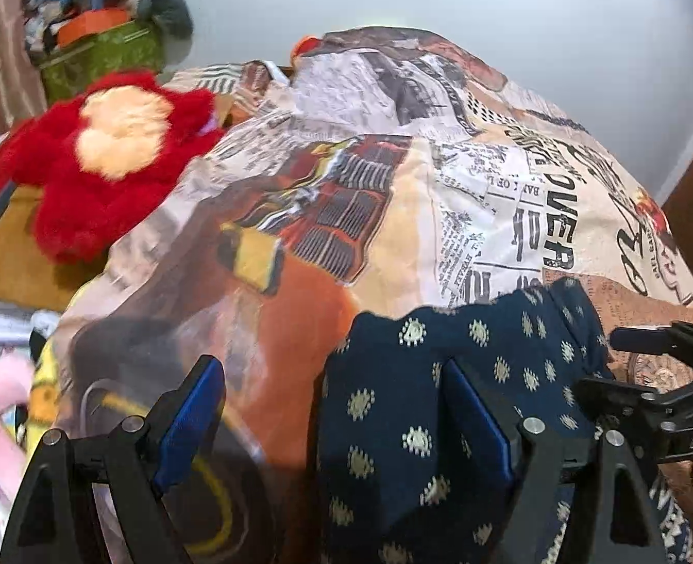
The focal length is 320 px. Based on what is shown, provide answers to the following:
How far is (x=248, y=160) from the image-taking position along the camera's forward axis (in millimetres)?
273

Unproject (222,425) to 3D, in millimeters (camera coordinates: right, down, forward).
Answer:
(-52, 62, 118)

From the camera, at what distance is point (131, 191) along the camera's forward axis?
9.73 inches

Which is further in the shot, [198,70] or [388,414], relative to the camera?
[198,70]

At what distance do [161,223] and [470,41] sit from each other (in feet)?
4.748

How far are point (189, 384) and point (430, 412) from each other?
0.078m

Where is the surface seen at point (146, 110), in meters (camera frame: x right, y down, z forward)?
(-0.228, -0.197, 0.270)

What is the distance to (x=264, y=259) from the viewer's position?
6.47 inches

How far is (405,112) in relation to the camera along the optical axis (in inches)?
15.61

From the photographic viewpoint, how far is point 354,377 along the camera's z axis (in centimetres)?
10.6

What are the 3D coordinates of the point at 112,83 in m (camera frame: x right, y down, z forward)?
(-0.288, -0.246, 0.251)

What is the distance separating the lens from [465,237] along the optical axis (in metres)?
0.293

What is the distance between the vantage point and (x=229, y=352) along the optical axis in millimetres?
134

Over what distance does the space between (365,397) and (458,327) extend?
46 mm

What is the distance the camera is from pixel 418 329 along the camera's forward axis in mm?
113

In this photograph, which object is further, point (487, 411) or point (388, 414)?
point (388, 414)

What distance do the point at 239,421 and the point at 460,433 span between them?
0.090m

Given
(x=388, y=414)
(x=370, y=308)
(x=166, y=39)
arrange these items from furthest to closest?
(x=166, y=39) > (x=370, y=308) > (x=388, y=414)

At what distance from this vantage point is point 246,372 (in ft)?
0.437

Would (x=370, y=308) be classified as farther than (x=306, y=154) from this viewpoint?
No

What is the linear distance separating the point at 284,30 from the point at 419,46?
891 millimetres

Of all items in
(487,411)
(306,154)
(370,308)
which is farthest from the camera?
(306,154)

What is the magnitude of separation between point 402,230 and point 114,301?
220mm
